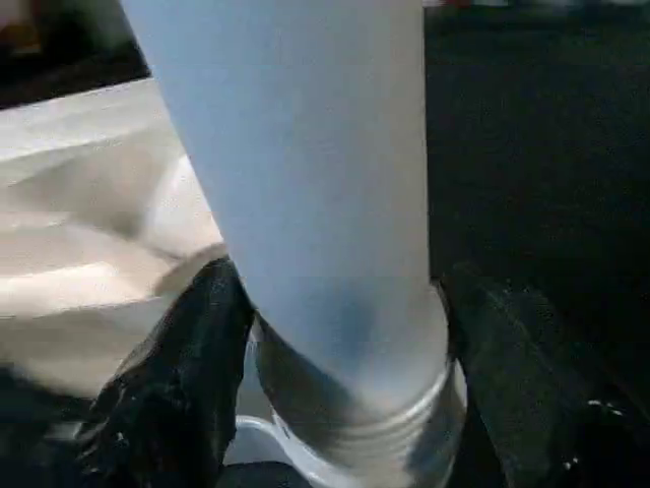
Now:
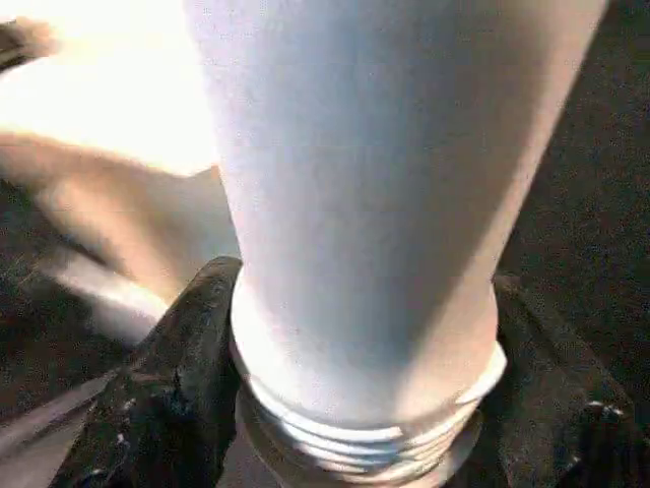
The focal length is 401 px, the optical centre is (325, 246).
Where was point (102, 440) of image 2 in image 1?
on the gripper
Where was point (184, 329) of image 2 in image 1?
on the gripper
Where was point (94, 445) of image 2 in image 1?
on the gripper
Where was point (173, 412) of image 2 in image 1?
on the gripper
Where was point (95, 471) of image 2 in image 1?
on the gripper
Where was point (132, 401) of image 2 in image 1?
on the gripper
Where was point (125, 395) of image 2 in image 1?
on the gripper
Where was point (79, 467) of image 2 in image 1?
on the gripper
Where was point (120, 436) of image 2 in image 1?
on the gripper
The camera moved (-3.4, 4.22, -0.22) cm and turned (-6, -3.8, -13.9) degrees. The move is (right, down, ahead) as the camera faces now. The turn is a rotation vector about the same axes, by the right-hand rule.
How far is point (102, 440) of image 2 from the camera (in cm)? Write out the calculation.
Same point in image 1: it moves with the camera, so can't triangulate
Depth ~ 5.3 cm
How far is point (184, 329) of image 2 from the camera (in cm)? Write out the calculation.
Same point in image 1: it moves with the camera, so can't triangulate
Depth ~ 7.0 cm
